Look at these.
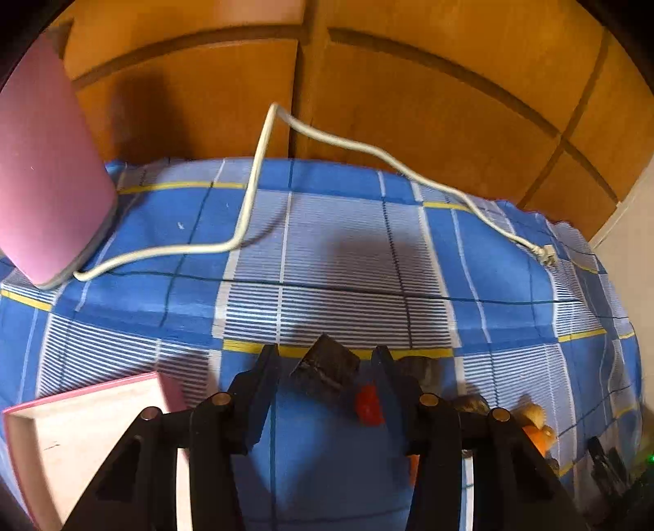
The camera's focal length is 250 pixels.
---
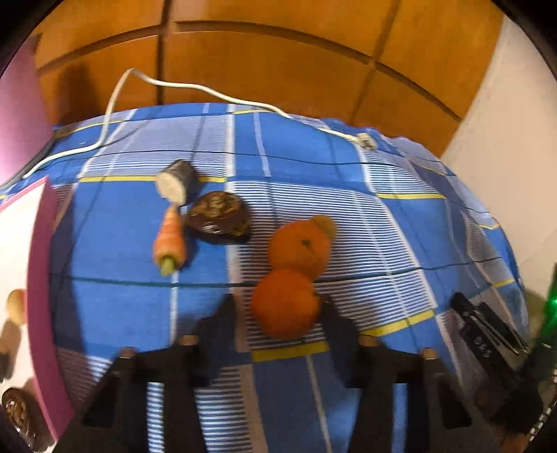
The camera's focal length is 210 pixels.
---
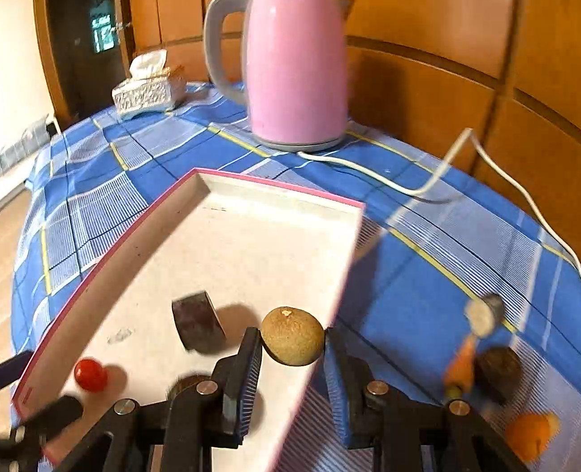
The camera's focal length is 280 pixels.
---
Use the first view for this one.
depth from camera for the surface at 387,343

16.5 cm

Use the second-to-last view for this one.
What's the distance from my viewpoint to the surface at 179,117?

25.5 cm

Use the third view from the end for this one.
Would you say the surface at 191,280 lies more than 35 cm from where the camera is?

no

